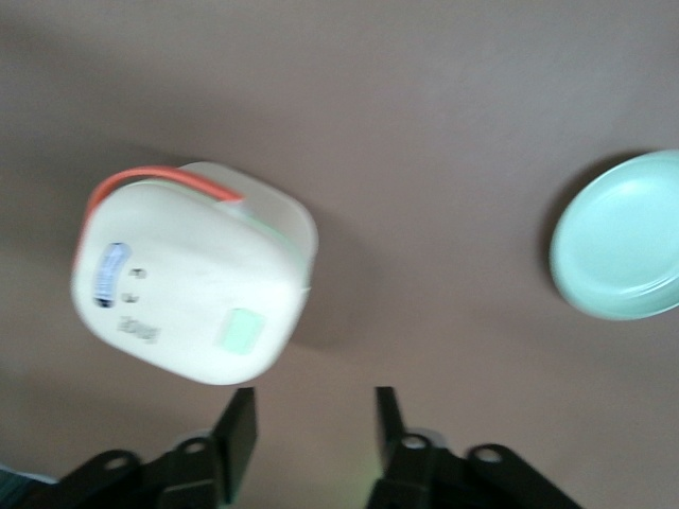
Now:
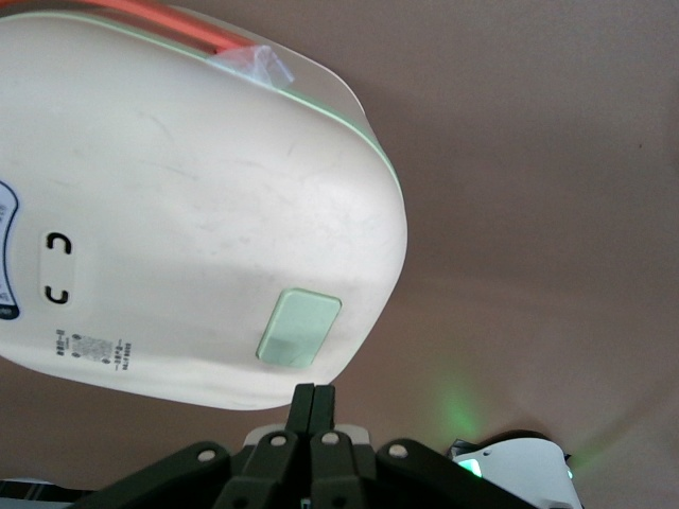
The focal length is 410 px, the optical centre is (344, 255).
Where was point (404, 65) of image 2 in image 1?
[343, 200]
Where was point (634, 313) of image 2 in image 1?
[525, 388]
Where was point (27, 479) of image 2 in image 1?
[41, 477]
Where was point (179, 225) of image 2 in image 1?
[191, 271]
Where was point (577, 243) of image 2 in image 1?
[469, 325]
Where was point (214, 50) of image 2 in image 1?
[219, 199]
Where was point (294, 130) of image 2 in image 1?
[246, 236]
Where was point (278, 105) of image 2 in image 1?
[241, 225]
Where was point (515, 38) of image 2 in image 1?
[409, 191]
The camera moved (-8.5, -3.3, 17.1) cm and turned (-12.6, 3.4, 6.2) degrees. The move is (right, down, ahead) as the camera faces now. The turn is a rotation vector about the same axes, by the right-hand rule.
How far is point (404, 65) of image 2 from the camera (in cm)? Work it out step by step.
Same point in image 1: (343, 200)
Lens distortion: small
Without the rotation = (343, 200) rotated by (12.6, -3.4, -6.2) degrees = (306, 106)
Disparity in x = 306 - 404 = -98 px
Pixels from centre = 306 - 344 = -38 px
Depth = (focal length * move right - pixels from centre * move ahead) / disparity = (410 * (-8.5) - (-38) * 17.1) / (-98) = (-3485 - (-649.8)) / (-98) = -2835.2 / (-98) = 28.9 cm
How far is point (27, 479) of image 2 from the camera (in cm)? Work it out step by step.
Same point in image 1: (41, 477)
Lens distortion: small
Without the rotation = (41, 477) rotated by (12.6, -3.4, -6.2) degrees = (54, 408)
Disparity in y = 408 - 479 = -71 px
Pixels from centre = 408 - 255 = 153 px
Depth = (focal length * move down - pixels from centre * move ahead) / disparity = (410 * (-3.3) - 153 * 17.1) / (-71) = (-1353 - 2616.3) / (-71) = -3969.3 / (-71) = 55.9 cm
